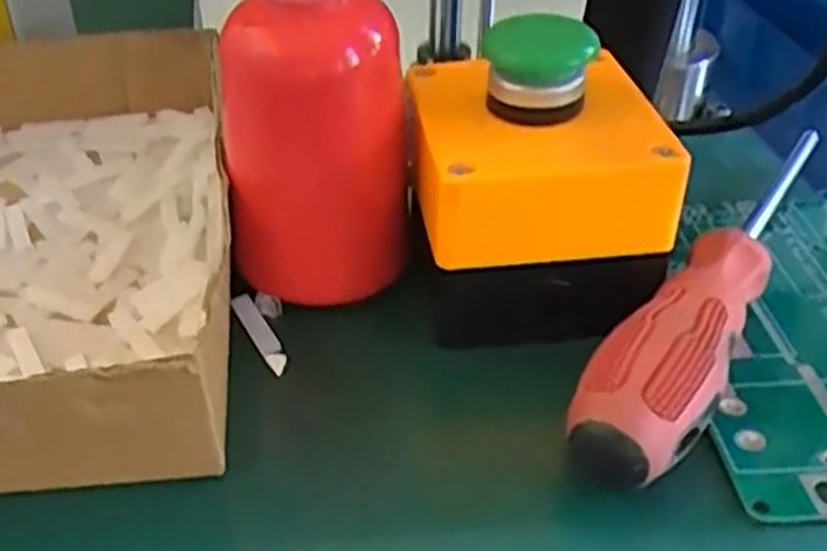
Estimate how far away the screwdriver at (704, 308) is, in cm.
27.9
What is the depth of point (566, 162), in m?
0.251
